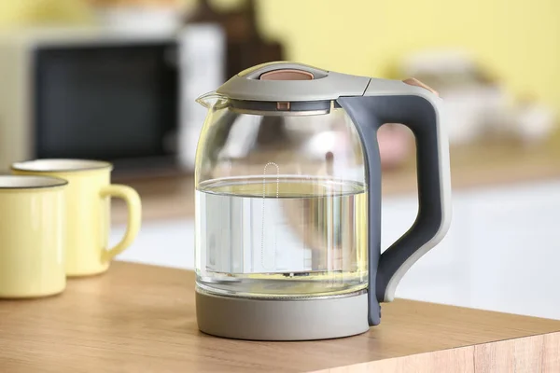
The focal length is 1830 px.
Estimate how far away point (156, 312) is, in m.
1.594
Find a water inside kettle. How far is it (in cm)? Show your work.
Pixel: (282, 236)
Edges: (198, 236), (366, 236)
Apparent size = 366 - 198 = 168 px
True size: about 13.7 cm
Depth = focal length * true size / apparent size = 1830 * 13.7 / 168 = 149.2 cm
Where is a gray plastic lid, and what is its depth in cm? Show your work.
Pixel: (291, 84)
Edges: (217, 89), (368, 82)
Apparent size = sqrt((368 - 217)^2 + (89 - 82)^2) = 151 px
True size: about 12.4 cm
Depth = focal length * true size / apparent size = 1830 * 12.4 / 151 = 150.3 cm
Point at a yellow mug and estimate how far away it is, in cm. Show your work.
Pixel: (89, 211)
Edges: (66, 159), (108, 266)
Apparent size = sqrt((108 - 66)^2 + (266 - 159)^2) = 115 px
True size: about 11.0 cm
Depth = focal length * true size / apparent size = 1830 * 11.0 / 115 = 175.0 cm
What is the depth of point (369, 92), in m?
1.502
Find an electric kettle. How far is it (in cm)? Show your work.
Pixel: (307, 201)
Edges: (251, 338), (357, 76)
Apparent size = sqrt((357 - 251)^2 + (338 - 76)^2) = 283 px
True size: about 23.1 cm
Depth = focal length * true size / apparent size = 1830 * 23.1 / 283 = 149.4 cm
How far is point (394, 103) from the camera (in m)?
1.501
